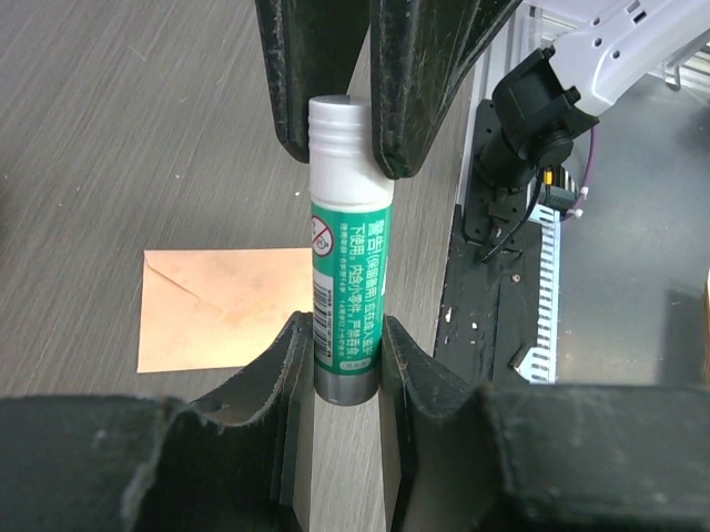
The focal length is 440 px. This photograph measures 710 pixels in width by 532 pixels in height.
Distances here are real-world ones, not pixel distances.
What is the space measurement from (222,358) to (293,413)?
31.6 cm

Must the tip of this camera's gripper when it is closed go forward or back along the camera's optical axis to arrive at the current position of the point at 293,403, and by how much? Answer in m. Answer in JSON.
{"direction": "back", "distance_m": 0.061}

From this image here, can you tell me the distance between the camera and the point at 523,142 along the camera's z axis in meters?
0.395

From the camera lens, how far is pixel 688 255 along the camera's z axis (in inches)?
20.55

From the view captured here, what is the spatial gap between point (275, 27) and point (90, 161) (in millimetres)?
420

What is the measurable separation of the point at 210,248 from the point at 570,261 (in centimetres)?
38.8

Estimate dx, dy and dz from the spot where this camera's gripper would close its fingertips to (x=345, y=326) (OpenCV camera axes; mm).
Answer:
(1, -3, -37)

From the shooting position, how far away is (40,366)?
1.161 ft

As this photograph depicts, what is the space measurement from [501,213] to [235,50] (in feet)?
1.180

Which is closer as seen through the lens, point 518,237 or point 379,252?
point 379,252

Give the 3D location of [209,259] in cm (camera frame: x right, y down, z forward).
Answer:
(-13.8, -0.8, 41.0)

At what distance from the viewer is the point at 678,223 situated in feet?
1.763

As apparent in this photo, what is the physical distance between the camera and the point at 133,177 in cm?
42.7

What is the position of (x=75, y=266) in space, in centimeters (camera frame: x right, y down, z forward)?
(-25.1, -0.2, 38.7)

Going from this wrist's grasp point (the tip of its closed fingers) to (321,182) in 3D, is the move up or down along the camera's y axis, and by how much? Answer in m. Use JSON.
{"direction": "up", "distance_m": 0.037}

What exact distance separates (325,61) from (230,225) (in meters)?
0.347

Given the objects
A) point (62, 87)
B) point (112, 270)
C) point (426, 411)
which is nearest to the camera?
point (426, 411)

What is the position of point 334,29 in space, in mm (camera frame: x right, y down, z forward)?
(-5, -56, 102)

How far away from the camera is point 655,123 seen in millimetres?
595

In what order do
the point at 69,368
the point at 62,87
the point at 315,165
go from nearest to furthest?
1. the point at 315,165
2. the point at 69,368
3. the point at 62,87

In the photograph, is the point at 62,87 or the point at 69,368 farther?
the point at 62,87

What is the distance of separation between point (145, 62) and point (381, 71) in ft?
1.642

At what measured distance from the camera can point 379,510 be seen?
36.3 cm

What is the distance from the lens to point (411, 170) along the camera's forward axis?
0.298ft

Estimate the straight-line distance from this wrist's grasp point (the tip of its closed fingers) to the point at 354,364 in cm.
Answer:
3.3

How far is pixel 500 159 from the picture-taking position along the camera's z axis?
18.02 inches

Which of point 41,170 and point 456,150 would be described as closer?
point 41,170
